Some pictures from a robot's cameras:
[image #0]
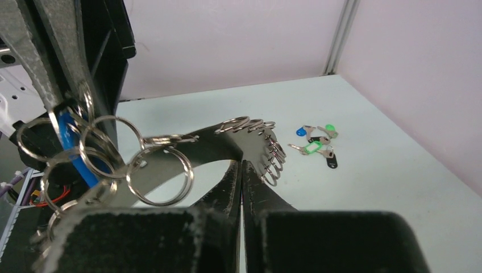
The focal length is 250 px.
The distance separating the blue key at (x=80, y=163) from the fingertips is 0.083m.
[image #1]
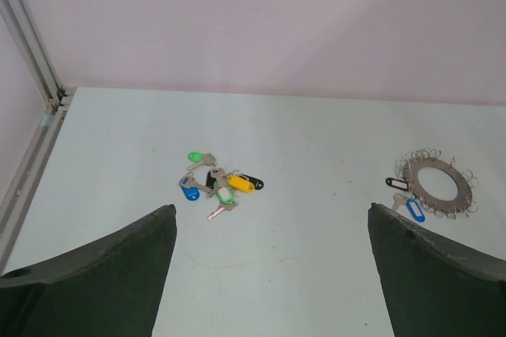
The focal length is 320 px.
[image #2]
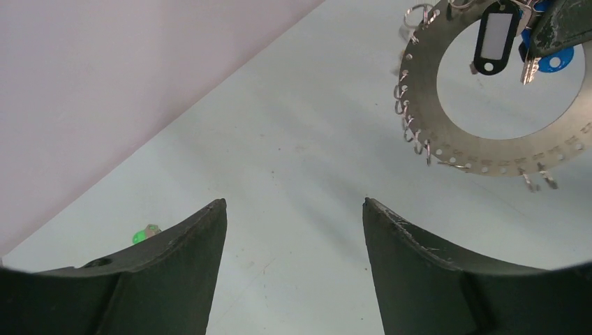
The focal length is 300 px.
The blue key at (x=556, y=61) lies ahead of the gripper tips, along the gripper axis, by 0.086m.
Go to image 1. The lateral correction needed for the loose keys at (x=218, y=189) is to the left.
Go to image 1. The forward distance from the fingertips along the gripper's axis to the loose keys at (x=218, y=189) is 0.247m.
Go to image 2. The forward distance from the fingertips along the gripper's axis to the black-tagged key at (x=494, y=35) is 0.112m.
